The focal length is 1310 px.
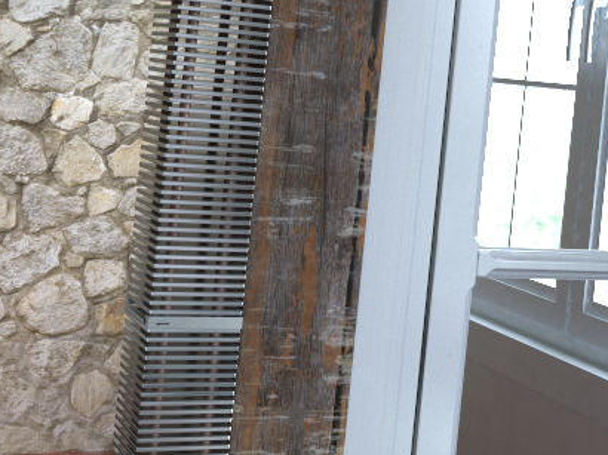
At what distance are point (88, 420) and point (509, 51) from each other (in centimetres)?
325

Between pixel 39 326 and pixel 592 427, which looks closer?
pixel 592 427

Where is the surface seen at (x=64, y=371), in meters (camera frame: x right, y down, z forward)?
(-0.81, 0.48, 4.58)

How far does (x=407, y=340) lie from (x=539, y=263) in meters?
0.21

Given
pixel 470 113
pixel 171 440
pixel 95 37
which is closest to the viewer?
pixel 171 440

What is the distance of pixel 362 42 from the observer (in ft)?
5.19

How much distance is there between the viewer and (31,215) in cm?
446

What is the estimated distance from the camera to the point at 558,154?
5.69 ft

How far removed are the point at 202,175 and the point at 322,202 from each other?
0.16m

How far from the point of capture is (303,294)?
160cm

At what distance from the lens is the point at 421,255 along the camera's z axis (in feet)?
5.46

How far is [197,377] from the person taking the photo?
156 centimetres

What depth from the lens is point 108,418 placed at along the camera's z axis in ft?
15.3

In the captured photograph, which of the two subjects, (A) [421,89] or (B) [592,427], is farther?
(B) [592,427]

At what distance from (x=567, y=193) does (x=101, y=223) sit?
2989 millimetres

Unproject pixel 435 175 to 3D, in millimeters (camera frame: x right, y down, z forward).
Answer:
(166, -66, 1655)

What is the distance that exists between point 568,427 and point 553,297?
18 centimetres

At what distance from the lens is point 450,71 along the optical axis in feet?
5.38

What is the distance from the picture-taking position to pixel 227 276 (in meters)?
1.55

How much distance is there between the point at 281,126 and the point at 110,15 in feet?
9.88

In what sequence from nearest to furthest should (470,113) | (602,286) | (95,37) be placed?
1. (470,113)
2. (602,286)
3. (95,37)

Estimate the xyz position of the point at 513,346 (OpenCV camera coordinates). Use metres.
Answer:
(0.28, 0.16, 1.75)

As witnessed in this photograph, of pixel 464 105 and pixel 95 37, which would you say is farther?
pixel 95 37
